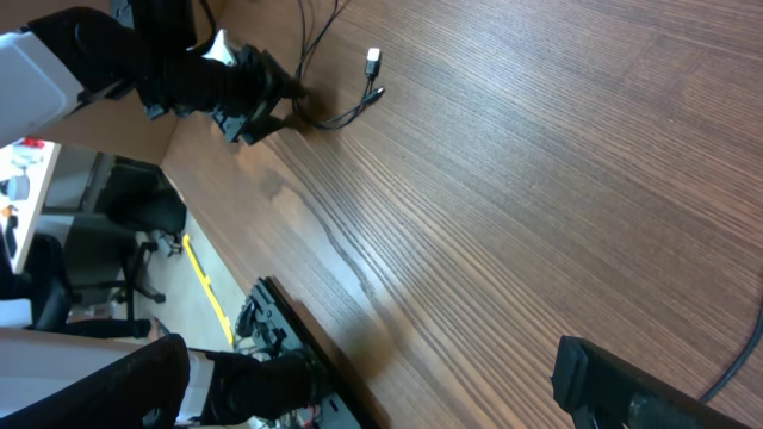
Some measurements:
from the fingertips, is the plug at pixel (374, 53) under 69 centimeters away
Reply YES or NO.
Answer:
YES
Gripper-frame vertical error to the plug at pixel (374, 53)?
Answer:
up 5.5 centimeters
